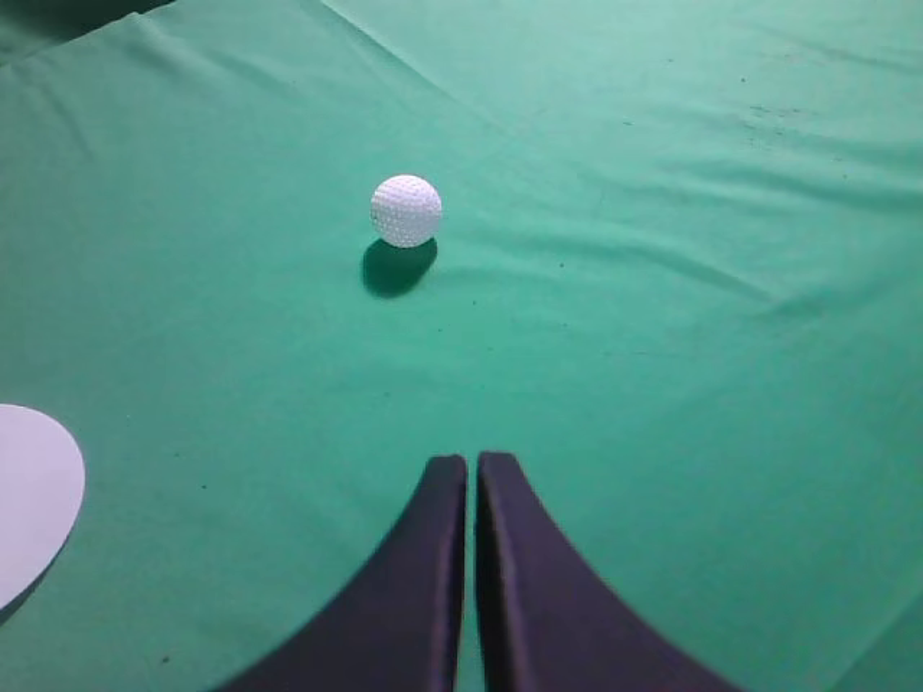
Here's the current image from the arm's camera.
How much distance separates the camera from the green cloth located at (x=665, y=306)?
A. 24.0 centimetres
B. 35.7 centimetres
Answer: B
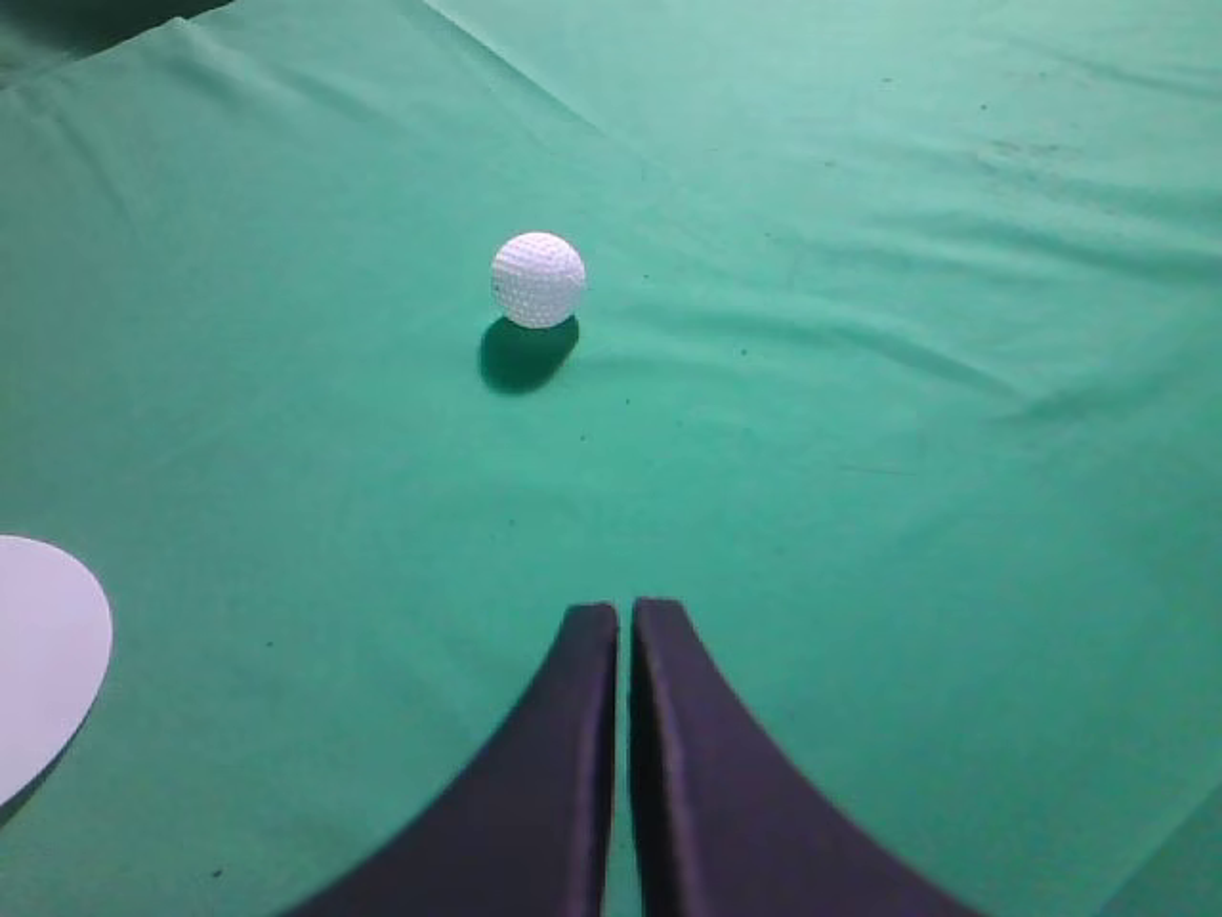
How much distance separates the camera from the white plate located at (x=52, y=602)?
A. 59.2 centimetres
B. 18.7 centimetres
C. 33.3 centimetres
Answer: C
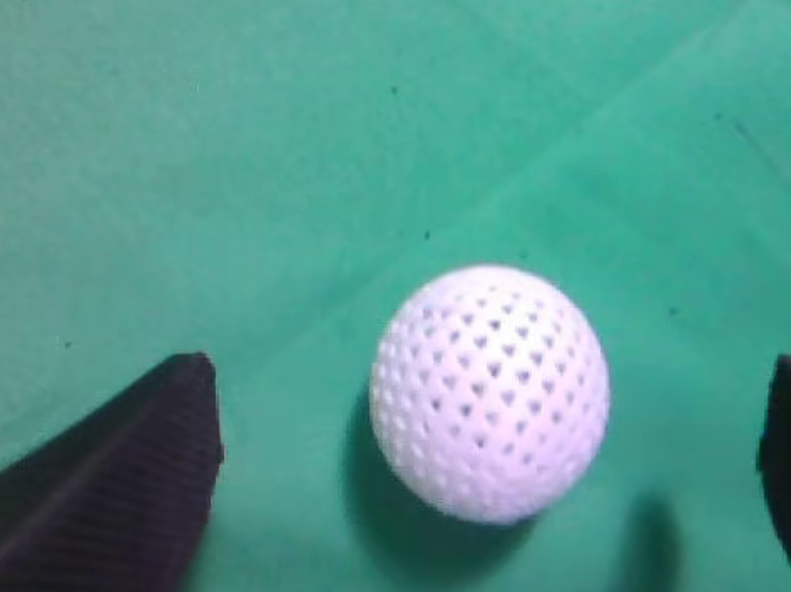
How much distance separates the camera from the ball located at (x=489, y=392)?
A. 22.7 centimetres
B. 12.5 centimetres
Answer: B
